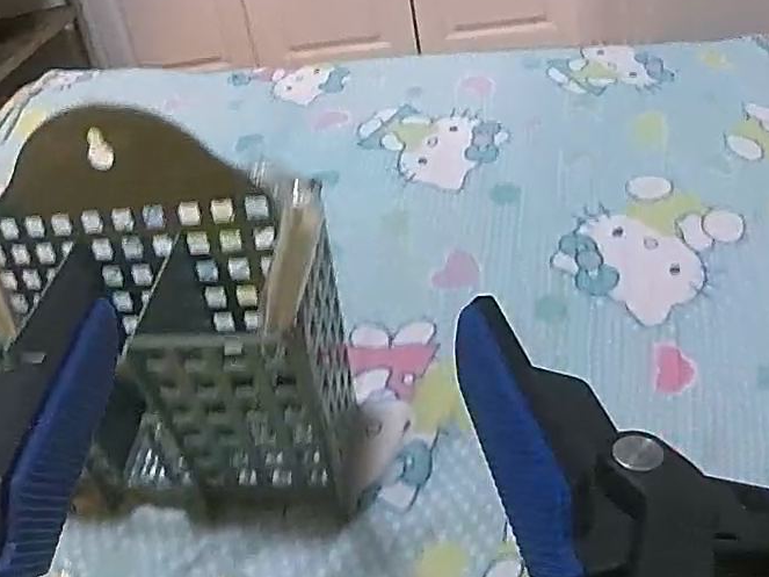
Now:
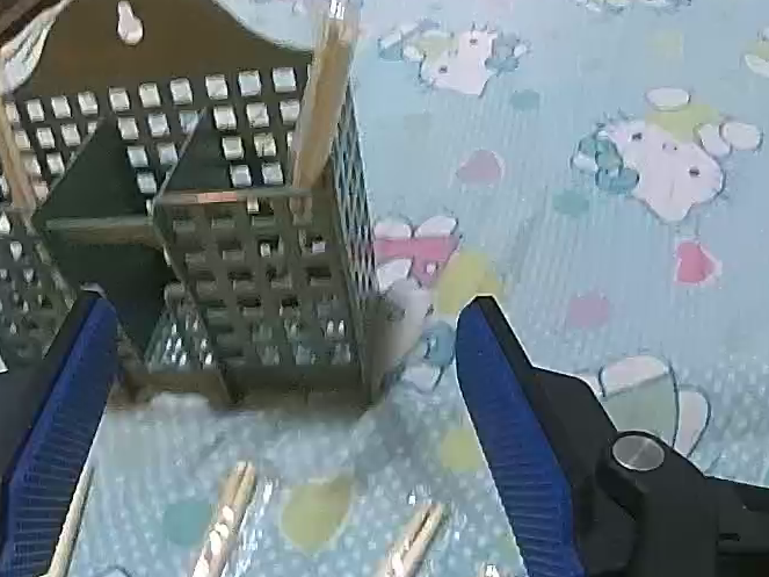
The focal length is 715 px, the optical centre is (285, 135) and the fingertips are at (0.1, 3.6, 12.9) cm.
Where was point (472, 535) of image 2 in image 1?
out of view
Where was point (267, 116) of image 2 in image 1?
[240, 242]
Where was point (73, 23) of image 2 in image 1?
[45, 145]
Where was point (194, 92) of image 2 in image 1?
[166, 218]
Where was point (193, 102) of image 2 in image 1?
[166, 227]
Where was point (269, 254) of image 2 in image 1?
[243, 393]
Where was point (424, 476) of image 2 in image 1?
out of view
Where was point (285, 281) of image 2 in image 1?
[260, 414]
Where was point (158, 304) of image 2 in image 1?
[135, 427]
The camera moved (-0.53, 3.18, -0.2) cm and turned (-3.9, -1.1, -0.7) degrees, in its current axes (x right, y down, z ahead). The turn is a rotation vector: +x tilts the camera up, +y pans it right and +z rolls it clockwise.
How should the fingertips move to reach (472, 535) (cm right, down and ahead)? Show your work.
Match in image 1: out of view, so can't triangulate
Depth by eye ≈ 21.2 cm
Right of the camera ≈ 6.4 cm
Down from the camera ≈ 13.8 cm
From the fingertips = (right, down, depth) - fingertips = (6.4, 13.8, 21.2) - (0.1, 3.6, 12.9) = (6.3, 10.2, 8.3) cm
Is that point where the fingertips would close? no
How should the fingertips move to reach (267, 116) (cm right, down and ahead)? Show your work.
Match in image 1: (240, 242)
Lens distortion: small
With the camera's turn undone = (240, 242) rotated by (3.9, 1.1, 0.7) degrees = (253, 192)
Parallax in y = 192 - 116 = 76 px
Pixels from centre = 192 - 135 = 57 px
Depth = (focal length · move down - pixels from centre · move ahead) / parallax = (715 · 3.18 - 57 · (-0.2)) / 76 = (2273.7 - (-11.4)) / 76 = 2285.1 / 76 = 30.1 cm
Right of the camera = (x - centre x) · depth / focal length = (267 - 285) · 30.1 / 715 = -0.8 cm
Down from the camera = (y - centre y) · depth / focal length = (116 - 135) · 30.1 / 715 = -0.8 cm
From the fingertips = (right, down, depth) - fingertips = (-0.8, -0.8, 30.1) - (0.1, 3.6, 12.9) = (-0.9, -4.4, 17.2) cm
Is that point where the fingertips would close? no
